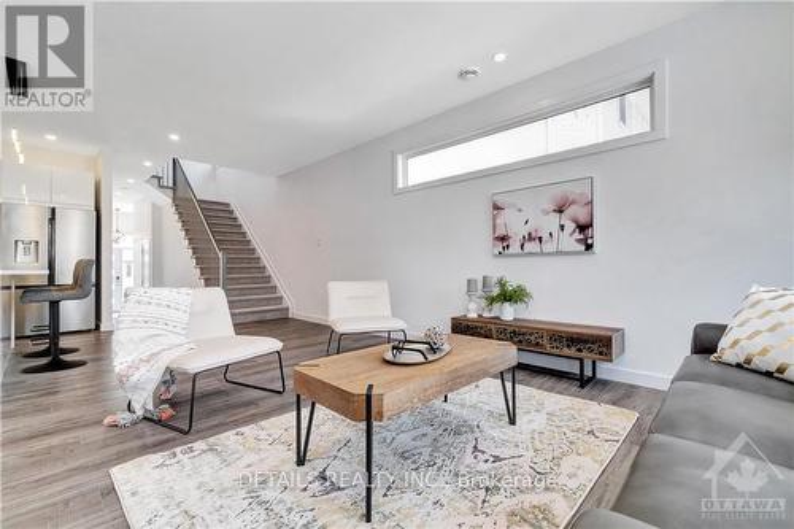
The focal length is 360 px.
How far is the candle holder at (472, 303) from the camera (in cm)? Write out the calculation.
Endpoints: (473, 292), (472, 318)
Physical size ≈ 26.2 cm
Size in the image = √((473 - 472)² + (318 - 292)²) = 26 px
Depth = focal length · physical size / size in the image = 360 · 26.2 / 26 = 362.8 cm
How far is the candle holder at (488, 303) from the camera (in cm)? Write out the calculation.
Endpoints: (489, 291), (491, 317)
Physical size ≈ 27.5 cm
Size in the image = √((491 - 489)² + (317 - 291)²) = 26 px
Depth = focal length · physical size / size in the image = 360 · 27.5 / 26 = 380.8 cm
